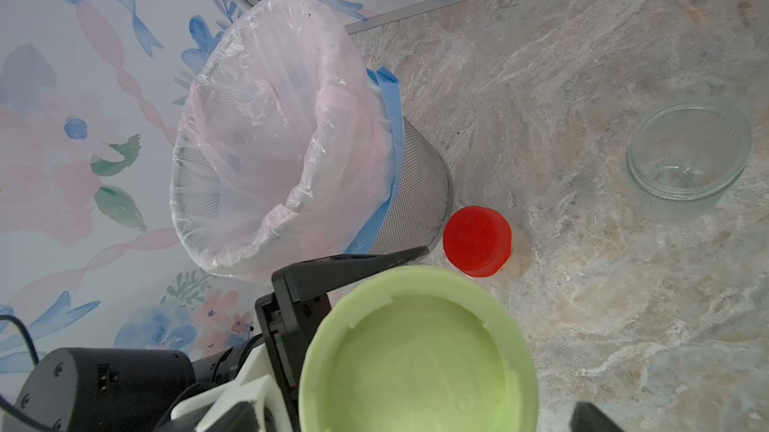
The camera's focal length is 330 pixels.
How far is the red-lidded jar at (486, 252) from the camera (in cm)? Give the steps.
Real span: about 6.7 cm
Endpoints: (484, 277), (490, 209)
Span in pixels = sqrt((490 - 484)^2 + (277 - 209)^2) = 68 px
Depth = focal length * real span / span in pixels = 330 * 6.7 / 68 = 32.5 cm
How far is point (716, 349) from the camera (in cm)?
33.0
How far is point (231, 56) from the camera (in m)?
0.40
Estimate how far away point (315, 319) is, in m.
0.20
